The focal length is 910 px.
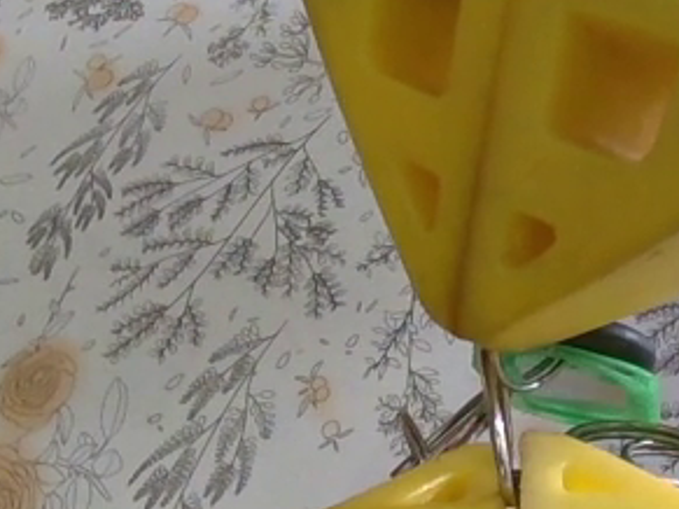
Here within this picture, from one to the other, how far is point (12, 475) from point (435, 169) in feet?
0.908

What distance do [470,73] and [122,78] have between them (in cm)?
35.5

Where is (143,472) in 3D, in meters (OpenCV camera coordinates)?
(-0.060, 0.067, 0.309)

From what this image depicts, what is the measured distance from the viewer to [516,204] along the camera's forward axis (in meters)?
0.072

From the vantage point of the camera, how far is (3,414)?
1.092 ft

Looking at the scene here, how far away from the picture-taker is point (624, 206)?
0.064 meters

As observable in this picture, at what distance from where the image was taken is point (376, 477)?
29.0 centimetres

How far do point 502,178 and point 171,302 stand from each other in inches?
10.99

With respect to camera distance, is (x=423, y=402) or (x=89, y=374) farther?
(x=89, y=374)

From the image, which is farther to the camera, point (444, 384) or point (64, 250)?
point (64, 250)

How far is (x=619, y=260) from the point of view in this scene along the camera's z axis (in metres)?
0.066

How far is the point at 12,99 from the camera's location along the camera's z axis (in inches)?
16.26

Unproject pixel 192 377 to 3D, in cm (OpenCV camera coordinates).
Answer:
(-4.7, 4.0, 32.3)

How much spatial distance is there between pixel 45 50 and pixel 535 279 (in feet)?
1.294

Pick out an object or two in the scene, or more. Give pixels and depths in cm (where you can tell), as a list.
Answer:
- table [29, 176]: 38.8 cm
- green key [584, 365]

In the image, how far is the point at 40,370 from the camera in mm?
338

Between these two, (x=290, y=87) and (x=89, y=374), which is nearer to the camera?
(x=89, y=374)

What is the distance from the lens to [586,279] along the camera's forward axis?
69 mm
